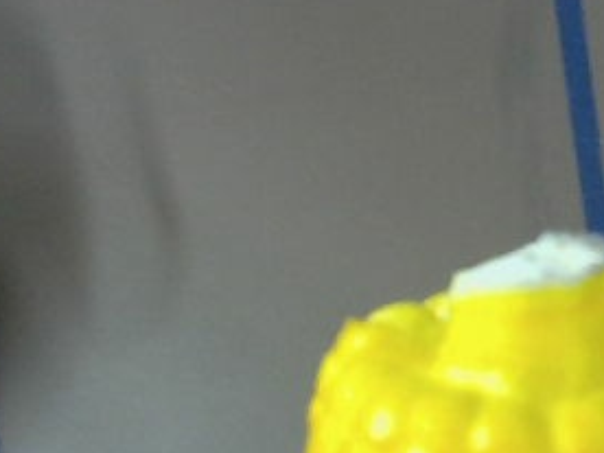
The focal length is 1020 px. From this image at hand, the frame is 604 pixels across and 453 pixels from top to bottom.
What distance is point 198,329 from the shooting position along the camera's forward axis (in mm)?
384

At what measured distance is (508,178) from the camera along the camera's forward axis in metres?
0.37

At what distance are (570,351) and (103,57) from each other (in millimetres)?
309

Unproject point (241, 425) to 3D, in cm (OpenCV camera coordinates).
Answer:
(-2.3, 7.5, 38.6)

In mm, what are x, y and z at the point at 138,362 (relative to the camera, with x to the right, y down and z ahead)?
(-60, 51, 386)

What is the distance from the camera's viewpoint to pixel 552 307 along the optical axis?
0.09 m

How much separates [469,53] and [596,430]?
0.29 m

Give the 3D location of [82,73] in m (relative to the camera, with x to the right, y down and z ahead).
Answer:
(-0.077, -0.054, 0.378)

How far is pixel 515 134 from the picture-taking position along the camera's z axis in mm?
368

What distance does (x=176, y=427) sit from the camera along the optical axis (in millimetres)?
388

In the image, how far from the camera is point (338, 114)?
37.2 cm

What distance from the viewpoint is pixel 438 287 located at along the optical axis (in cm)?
37.5

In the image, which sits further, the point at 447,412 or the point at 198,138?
the point at 198,138

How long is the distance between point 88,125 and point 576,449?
1.031 ft

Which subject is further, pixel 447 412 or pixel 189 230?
pixel 189 230

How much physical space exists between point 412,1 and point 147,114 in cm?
10.3

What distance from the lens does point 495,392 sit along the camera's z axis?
9.1cm

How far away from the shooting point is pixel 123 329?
15.18 inches

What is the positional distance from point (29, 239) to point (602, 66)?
0.714 ft

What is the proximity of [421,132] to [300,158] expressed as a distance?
0.04 meters

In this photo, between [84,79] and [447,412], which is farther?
[84,79]
